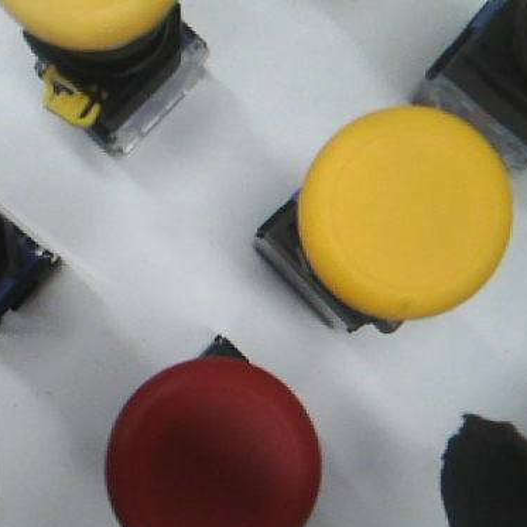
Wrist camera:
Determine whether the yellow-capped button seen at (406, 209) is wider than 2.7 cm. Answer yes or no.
yes
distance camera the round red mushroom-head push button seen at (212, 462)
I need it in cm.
Close to 12.1 cm.
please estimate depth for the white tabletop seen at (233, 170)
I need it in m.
Approximately 0.199 m.
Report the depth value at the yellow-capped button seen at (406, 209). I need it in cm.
Around 12.4 cm.
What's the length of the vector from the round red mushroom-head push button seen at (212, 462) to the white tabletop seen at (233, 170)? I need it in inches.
About 4.0 in apart.
